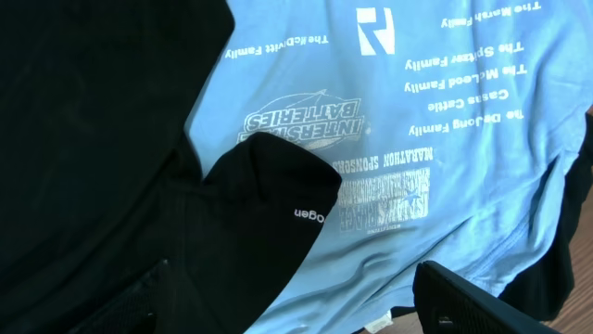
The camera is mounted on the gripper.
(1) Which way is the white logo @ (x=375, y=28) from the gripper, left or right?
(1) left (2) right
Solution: 2
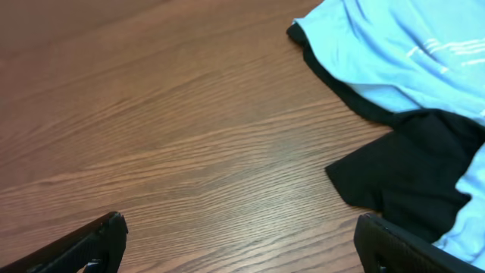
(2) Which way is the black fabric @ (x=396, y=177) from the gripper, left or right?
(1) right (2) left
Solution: 1
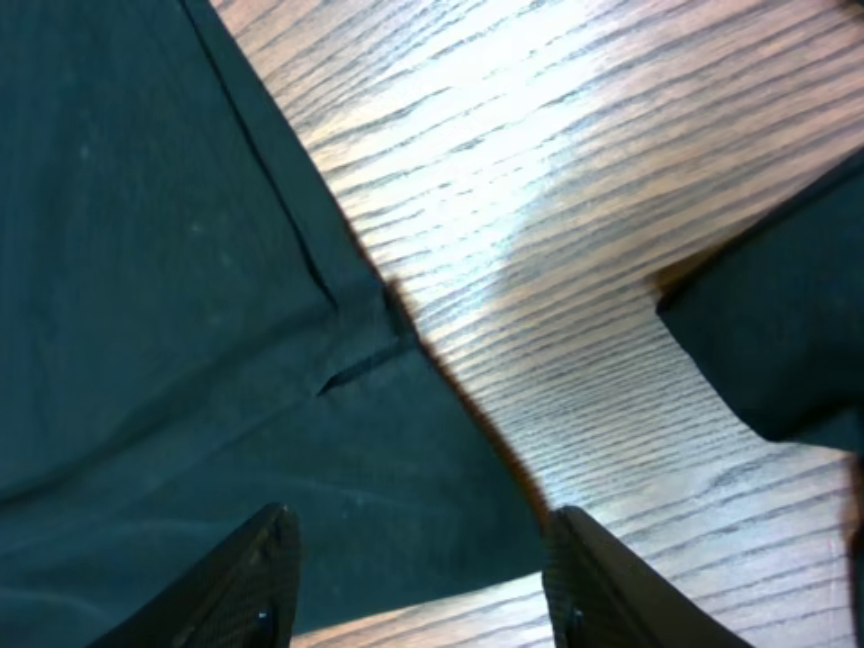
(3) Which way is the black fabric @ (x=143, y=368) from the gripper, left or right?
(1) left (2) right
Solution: 1
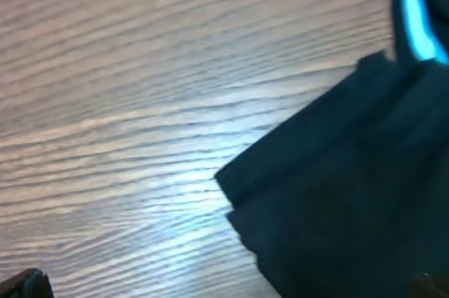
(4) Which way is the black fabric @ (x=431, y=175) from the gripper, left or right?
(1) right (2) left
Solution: 1
